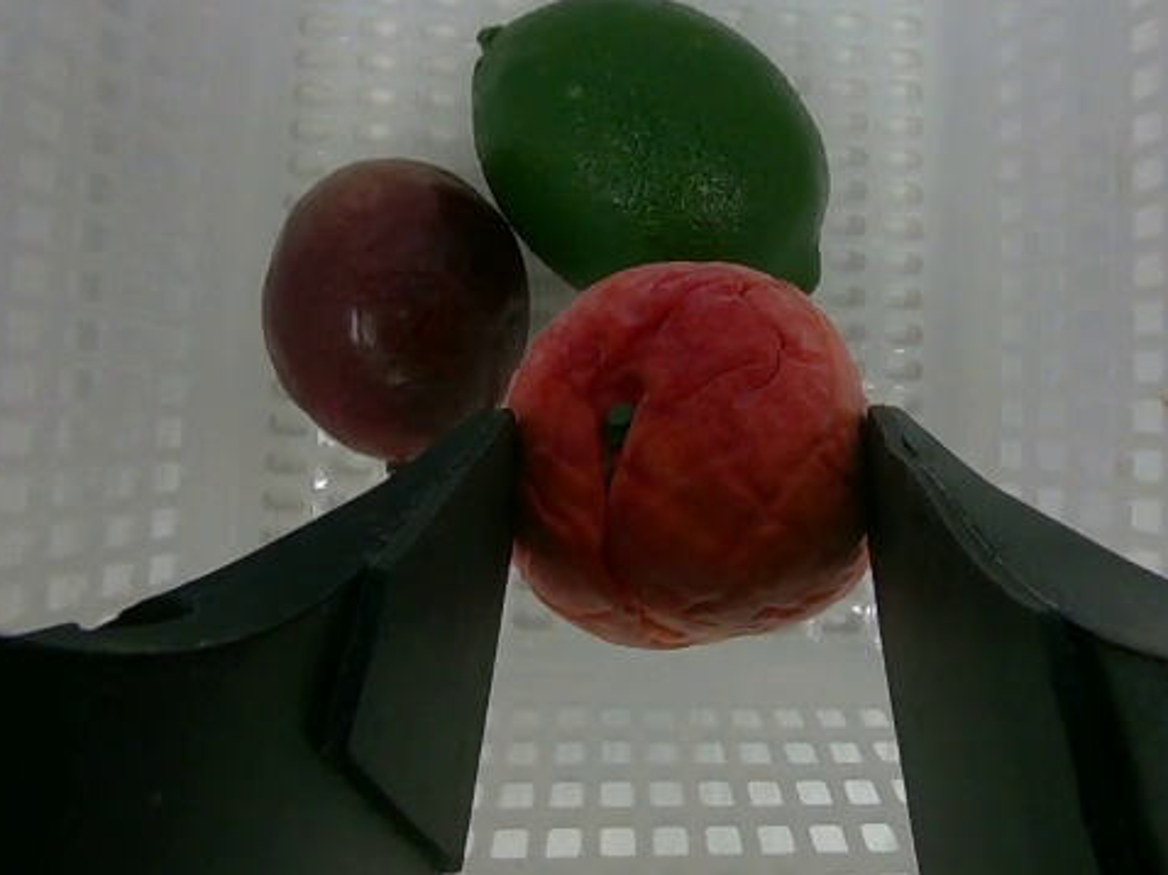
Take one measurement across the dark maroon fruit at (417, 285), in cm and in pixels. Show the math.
Actual size ≈ 5.7 cm
Opposite edges: (277, 375), (506, 230)
Size in pixels = √((506 - 277)² + (375 - 230)²) = 271 px
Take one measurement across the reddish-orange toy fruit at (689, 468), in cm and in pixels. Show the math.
Actual size ≈ 5.4 cm
Opposite edges: (683, 262), (695, 643)
Size in pixels = √((695 - 683)² + (643 - 262)²) = 381 px
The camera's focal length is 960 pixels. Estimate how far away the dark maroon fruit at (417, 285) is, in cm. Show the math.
Distance = focal length · actual size / size in pixels = 960 · 5.7 / 271 = 20.2 cm
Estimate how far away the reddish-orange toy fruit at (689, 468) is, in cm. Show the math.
Distance = focal length · actual size / size in pixels = 960 · 5.4 / 381 = 13.6 cm
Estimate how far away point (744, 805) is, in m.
0.239
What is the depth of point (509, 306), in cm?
20.8
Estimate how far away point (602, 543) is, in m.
0.129
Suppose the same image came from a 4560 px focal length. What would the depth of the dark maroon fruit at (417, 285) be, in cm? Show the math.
Distance = focal length · actual size / size in pixels = 4560 · 5.7 / 271 = 95.9 cm
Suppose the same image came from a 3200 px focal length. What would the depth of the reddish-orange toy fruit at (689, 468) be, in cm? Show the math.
Distance = focal length · actual size / size in pixels = 3200 · 5.4 / 381 = 45.4 cm
